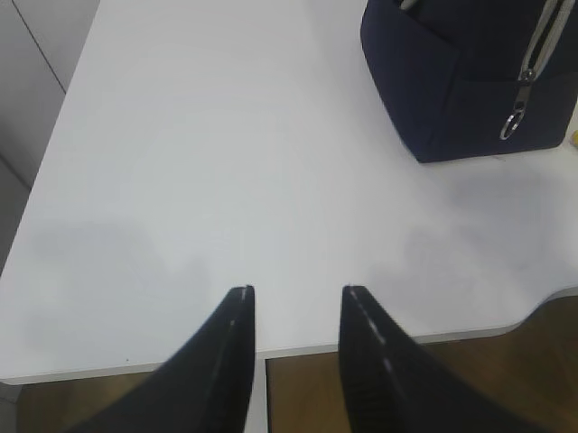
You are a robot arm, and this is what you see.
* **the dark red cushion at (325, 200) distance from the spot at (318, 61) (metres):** Not found
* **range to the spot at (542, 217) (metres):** 0.383
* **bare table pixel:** (227, 162)
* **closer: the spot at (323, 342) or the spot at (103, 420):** spot at (103, 420)
